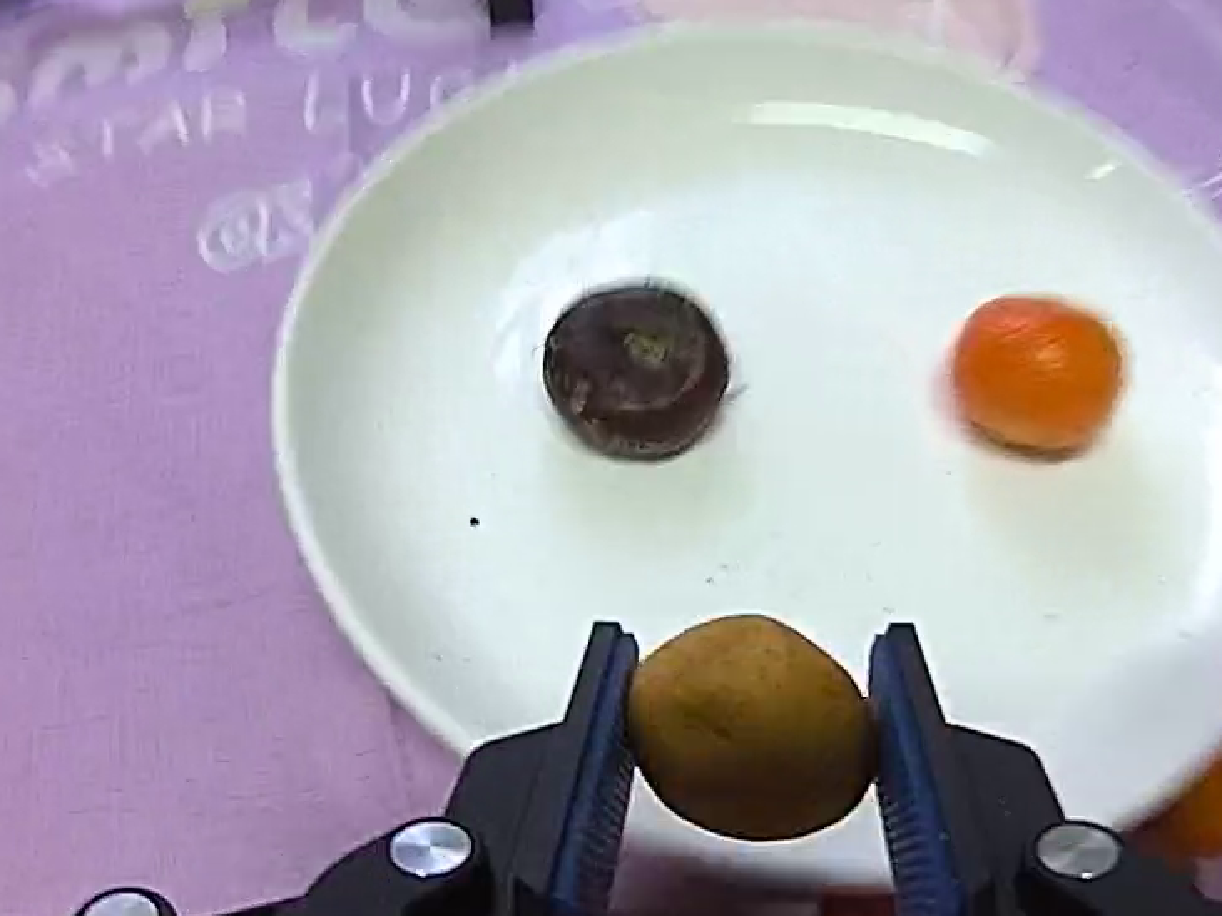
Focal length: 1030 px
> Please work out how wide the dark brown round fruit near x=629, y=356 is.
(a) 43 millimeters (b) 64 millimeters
(a) 43 millimeters
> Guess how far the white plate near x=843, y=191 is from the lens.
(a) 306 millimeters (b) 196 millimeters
(a) 306 millimeters
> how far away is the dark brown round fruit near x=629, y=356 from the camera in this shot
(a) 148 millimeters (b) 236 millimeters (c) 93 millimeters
(b) 236 millimeters
